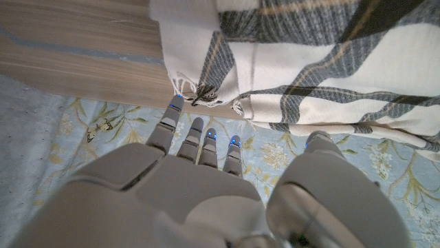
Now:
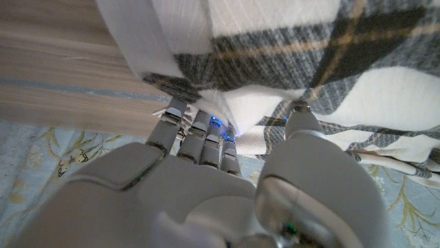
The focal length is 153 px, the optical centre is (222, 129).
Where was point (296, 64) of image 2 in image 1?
[332, 17]
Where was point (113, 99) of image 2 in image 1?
[143, 66]
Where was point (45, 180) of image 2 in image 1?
[77, 144]
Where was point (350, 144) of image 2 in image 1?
[364, 115]
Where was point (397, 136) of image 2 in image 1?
[411, 106]
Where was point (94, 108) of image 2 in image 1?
[123, 76]
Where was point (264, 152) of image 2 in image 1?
[279, 120]
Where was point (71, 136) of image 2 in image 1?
[95, 106]
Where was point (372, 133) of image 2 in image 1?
[387, 103]
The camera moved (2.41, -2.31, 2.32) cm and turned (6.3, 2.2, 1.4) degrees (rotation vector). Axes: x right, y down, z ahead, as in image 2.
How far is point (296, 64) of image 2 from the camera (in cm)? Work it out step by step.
Match in image 1: (332, 17)
Lens distortion: small, but non-square pixels can throw off triangulation
Estimated depth ≈ 8.4 cm
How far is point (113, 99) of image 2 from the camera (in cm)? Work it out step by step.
Match in image 1: (143, 66)
Lens distortion: small, but non-square pixels can throw off triangulation
Estimated depth ≈ 23.5 cm
